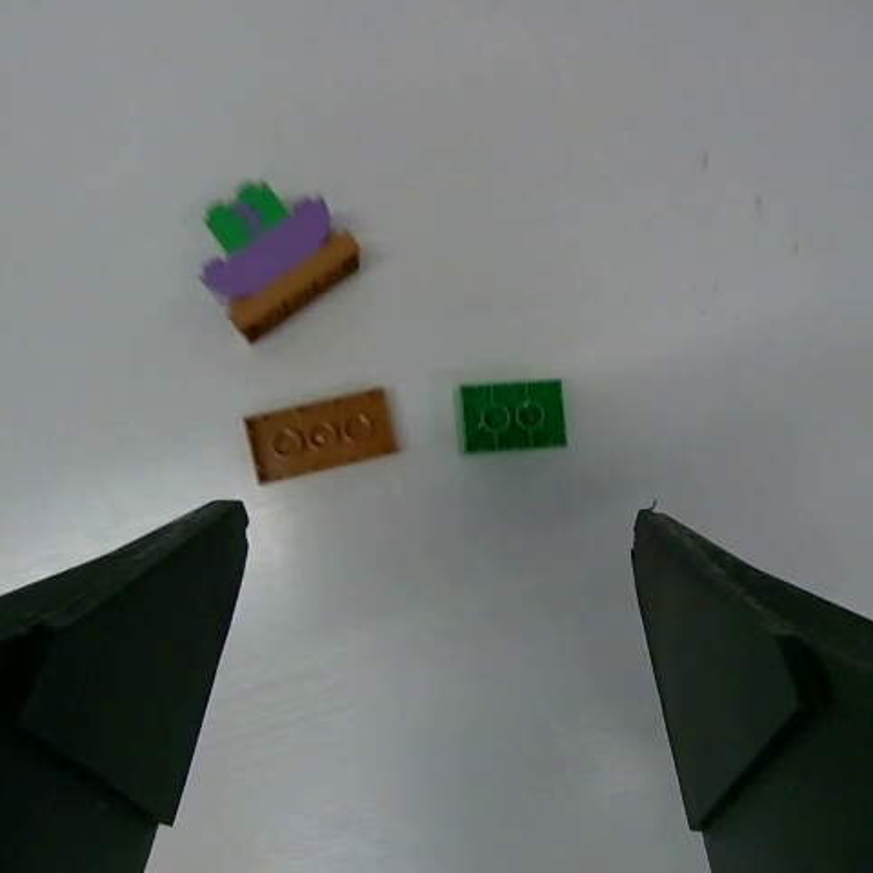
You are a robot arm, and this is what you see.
If a sideways scanning beam hits the green lego at [506, 417] after the brown brick at [324, 435], is it travelling toward the right or left?
=> Right.
Would a robot that believes the brown brick at [324, 435] is further right than the green lego at [506, 417] in this view be mistaken?
=> Yes.
